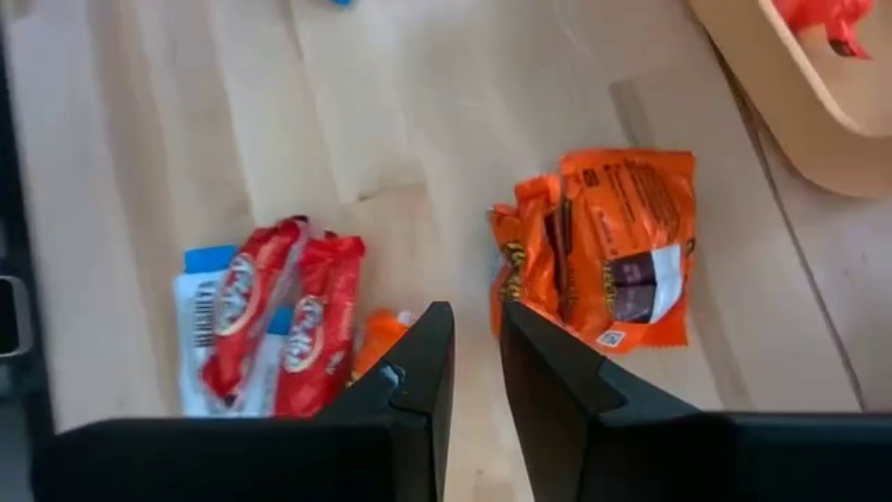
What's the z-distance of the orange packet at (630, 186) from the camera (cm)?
17.5
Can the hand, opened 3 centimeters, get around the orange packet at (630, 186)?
nope
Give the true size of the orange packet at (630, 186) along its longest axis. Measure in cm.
7.8
